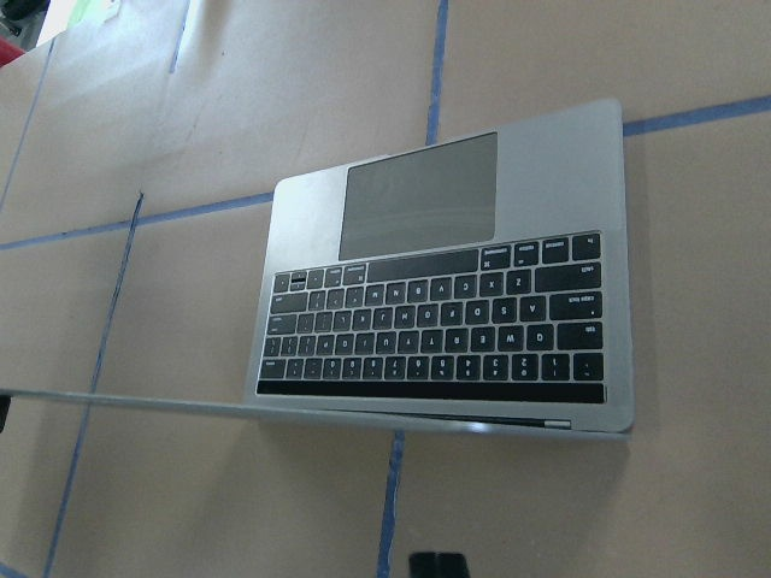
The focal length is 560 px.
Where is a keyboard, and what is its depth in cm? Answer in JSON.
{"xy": [490, 322], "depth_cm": 36.6}
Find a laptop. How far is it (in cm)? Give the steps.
Location: (446, 282)
Edges: (439, 145), (439, 423)
Span in pixels = 423 - 145 = 278 px
Physical span ≈ 21.0 cm
Depth = focal length · physical span / span in pixels = 560 · 21.0 / 278 = 42.3 cm
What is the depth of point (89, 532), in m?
0.53
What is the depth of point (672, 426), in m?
0.30
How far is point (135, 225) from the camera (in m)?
0.65
